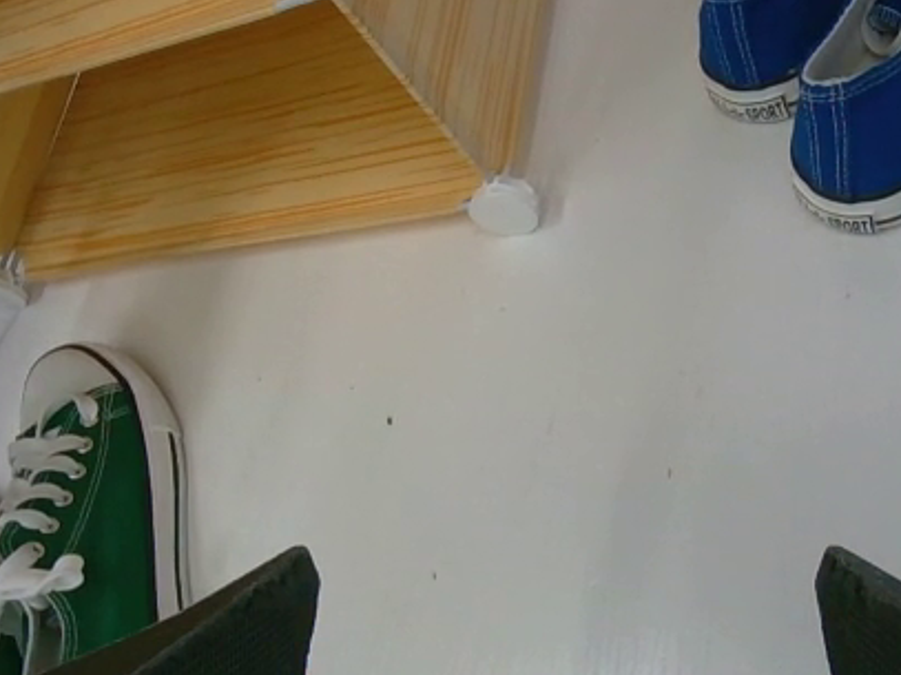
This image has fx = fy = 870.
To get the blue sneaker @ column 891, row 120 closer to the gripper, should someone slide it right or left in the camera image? left
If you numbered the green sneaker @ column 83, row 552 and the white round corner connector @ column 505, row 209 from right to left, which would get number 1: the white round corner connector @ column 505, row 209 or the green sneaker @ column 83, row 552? the white round corner connector
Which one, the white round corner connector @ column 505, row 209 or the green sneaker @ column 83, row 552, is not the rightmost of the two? the green sneaker
